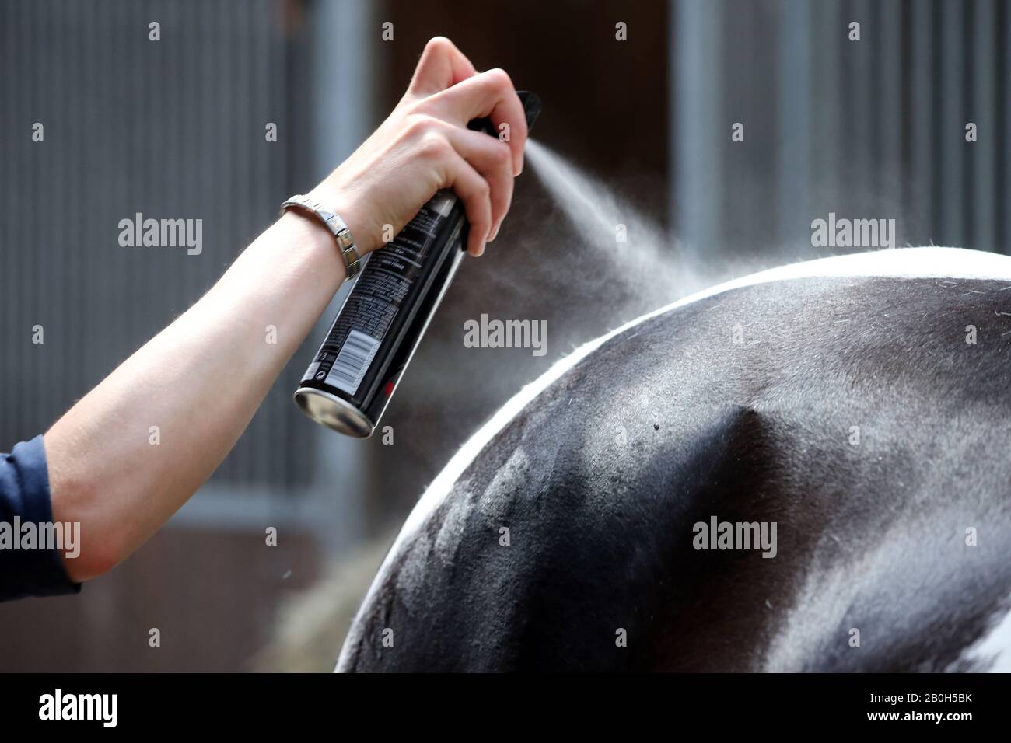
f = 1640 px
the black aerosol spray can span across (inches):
1.8
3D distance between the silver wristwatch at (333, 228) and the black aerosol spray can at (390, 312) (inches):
2.7
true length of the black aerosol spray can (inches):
8.6
